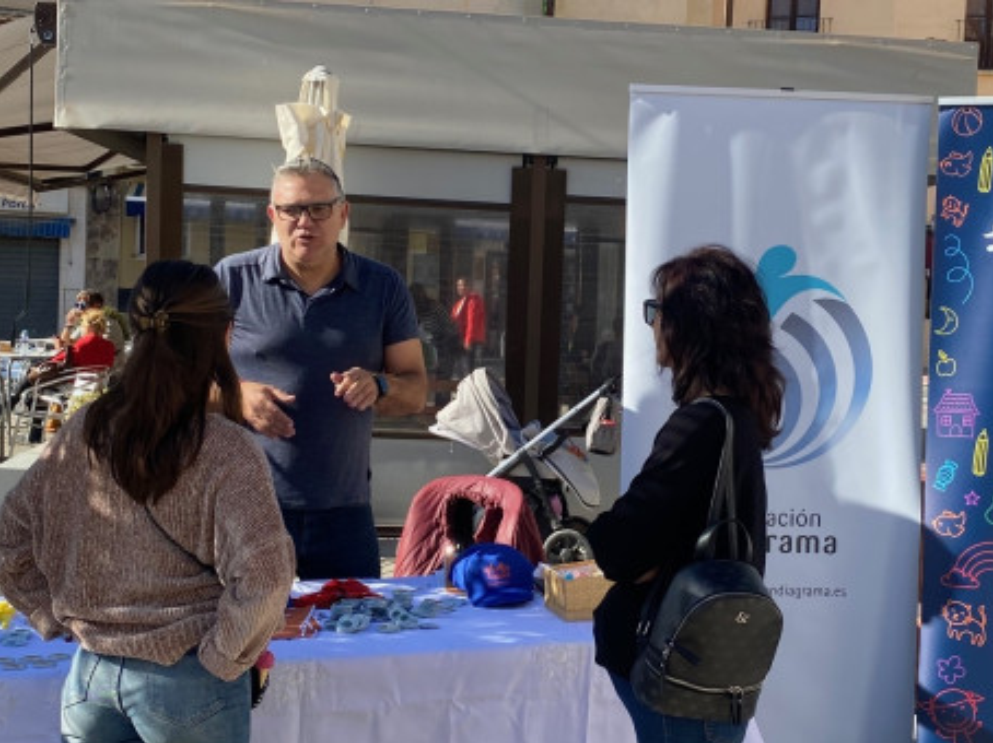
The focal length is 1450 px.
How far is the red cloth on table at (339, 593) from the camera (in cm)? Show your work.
Edge pixels: (289, 605), (369, 586)
Actual size ~ 21.4 cm
Apparent size = sqrt((369 - 289)**2 + (605 - 586)**2) = 82 px
Depth = focal length * actual size / apparent size = 1450 * 21.4 / 82 = 378.4 cm
